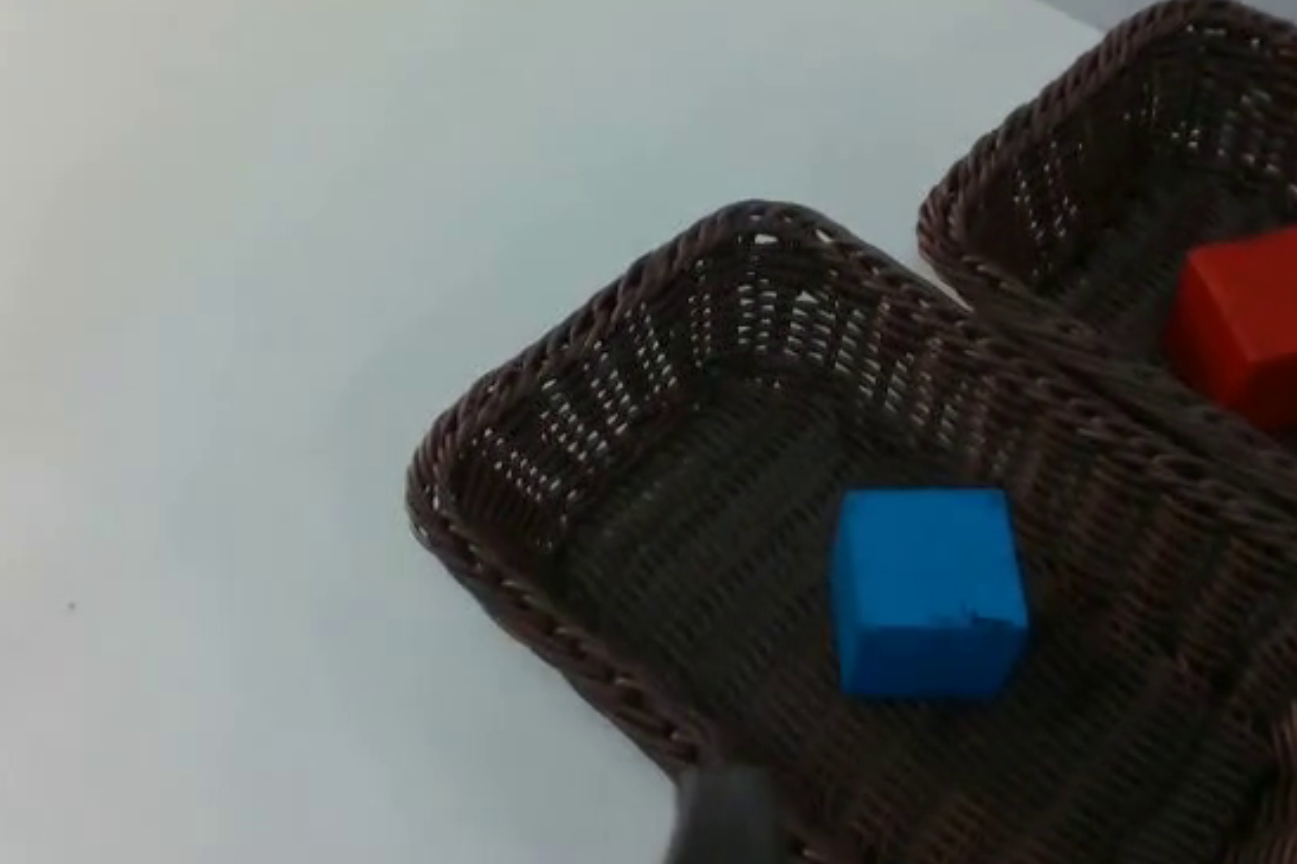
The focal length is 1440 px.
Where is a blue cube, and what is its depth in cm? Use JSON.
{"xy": [926, 583], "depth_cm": 43.6}
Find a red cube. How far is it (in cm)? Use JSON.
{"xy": [1267, 334], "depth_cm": 48.0}
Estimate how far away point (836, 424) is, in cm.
53.3
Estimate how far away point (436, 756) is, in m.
0.481
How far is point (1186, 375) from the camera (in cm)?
51.9
